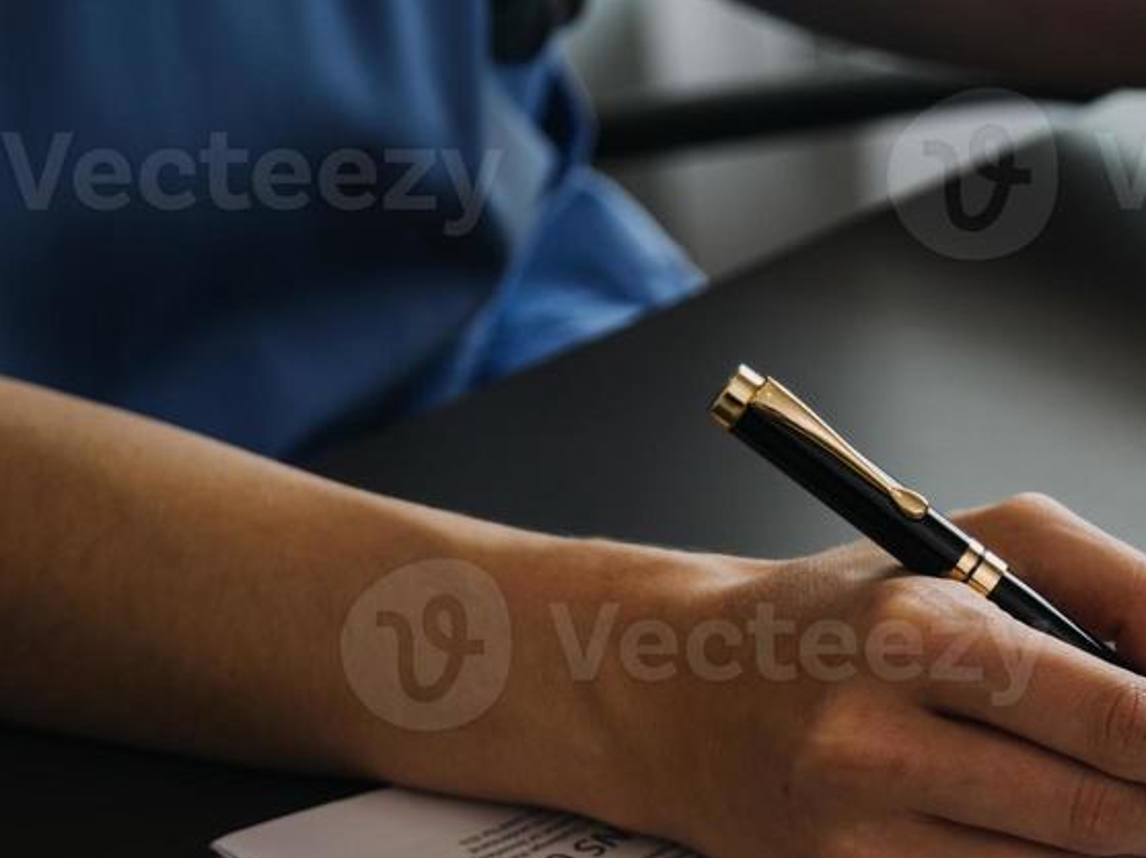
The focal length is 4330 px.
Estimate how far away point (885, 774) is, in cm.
76.1
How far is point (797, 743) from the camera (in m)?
0.772
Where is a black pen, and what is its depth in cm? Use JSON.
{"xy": [928, 538], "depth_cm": 78.7}
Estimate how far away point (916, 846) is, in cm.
76.1
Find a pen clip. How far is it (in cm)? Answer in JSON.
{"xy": [811, 431], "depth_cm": 78.3}
